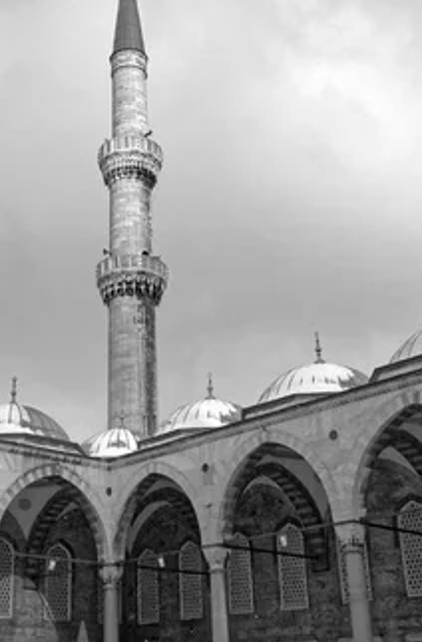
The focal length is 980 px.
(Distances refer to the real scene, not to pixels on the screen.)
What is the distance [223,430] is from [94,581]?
6.97 metres

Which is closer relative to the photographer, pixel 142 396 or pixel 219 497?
pixel 219 497

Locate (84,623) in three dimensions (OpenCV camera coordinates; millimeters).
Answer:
(-3053, 7197, 24290)

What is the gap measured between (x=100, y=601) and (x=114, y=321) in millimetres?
8481

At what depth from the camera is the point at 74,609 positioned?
24239 millimetres

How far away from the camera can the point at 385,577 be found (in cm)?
2055

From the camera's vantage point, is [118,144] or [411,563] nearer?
[411,563]

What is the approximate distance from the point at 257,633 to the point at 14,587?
18.5ft

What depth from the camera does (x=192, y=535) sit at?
24.1m

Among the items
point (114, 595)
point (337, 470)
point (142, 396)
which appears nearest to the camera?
point (337, 470)

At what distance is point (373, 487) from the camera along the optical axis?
21.1 metres

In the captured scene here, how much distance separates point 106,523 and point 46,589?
2801mm

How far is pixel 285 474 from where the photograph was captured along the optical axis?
2210cm

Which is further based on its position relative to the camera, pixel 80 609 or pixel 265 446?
pixel 80 609

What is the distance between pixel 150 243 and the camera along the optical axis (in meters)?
30.7

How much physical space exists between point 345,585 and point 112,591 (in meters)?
4.98

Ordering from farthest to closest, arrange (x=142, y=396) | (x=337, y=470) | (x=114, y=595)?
1. (x=142, y=396)
2. (x=114, y=595)
3. (x=337, y=470)

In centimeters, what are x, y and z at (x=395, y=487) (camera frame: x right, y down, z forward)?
(375, 339, 2088)

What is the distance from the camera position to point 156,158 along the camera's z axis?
3190cm

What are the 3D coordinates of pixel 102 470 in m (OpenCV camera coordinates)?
(-2.48, 3.37, 22.73)

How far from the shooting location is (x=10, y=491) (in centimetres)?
2046

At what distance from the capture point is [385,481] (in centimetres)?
2099

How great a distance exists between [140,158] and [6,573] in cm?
1388
